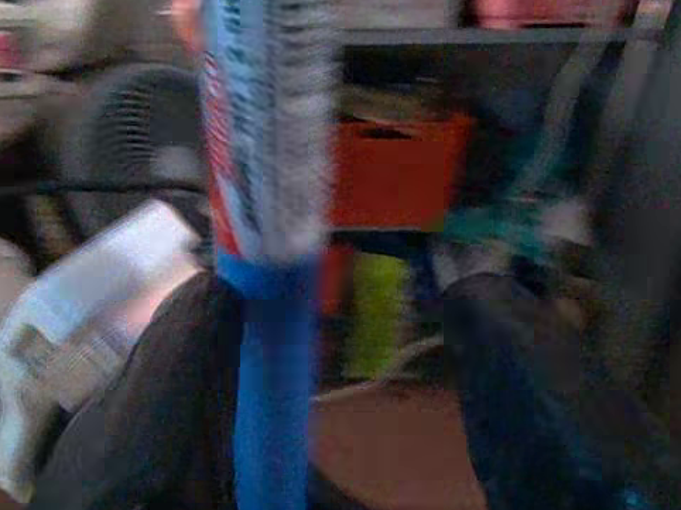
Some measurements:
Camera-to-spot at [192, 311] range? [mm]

The range from the camera to the spot at [192, 311] is 80 millimeters.

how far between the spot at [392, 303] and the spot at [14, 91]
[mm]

The estimated distance from the spot at [14, 91] to the spot at [392, 303] is 742 millimeters.

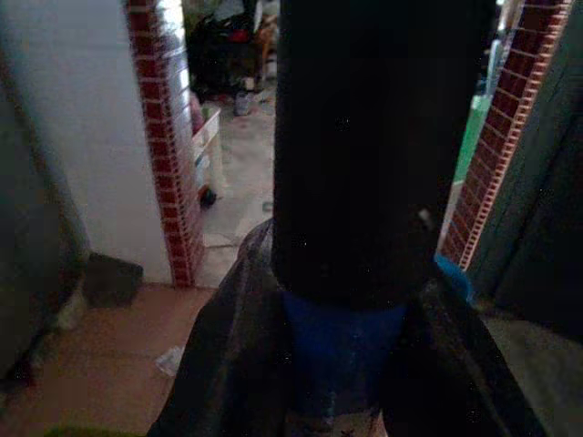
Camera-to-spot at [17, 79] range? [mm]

The range from the camera to the spot at [17, 79] is 847 millimeters.

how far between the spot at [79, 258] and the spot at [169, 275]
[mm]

The estimated distance from the spot at [169, 275] to the spot at [79, 258] is 260 millimeters.

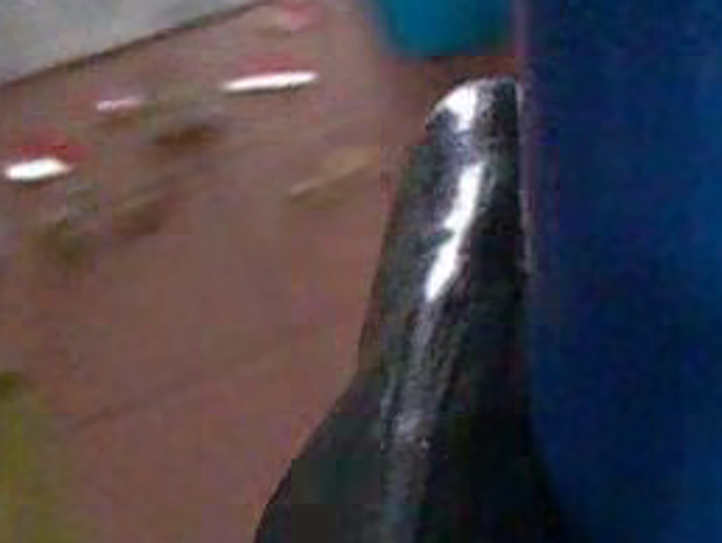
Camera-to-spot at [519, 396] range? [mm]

The range from the camera to the spot at [519, 396] is 65 millimeters.

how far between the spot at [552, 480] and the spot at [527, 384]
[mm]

The estimated distance from the spot at [527, 384] to the spot at [552, 480] is 5 millimeters.

